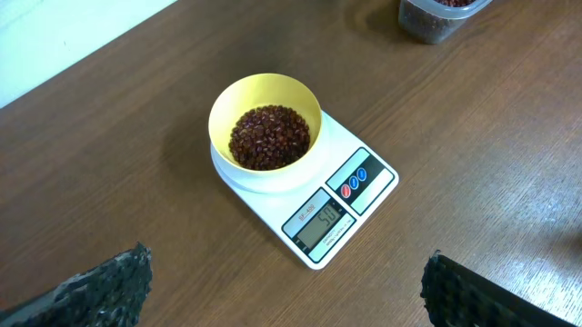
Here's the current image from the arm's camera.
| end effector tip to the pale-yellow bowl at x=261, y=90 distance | 28.1 cm. |
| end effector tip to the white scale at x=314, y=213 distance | 24.0 cm. |
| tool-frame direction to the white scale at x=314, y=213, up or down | Down. |
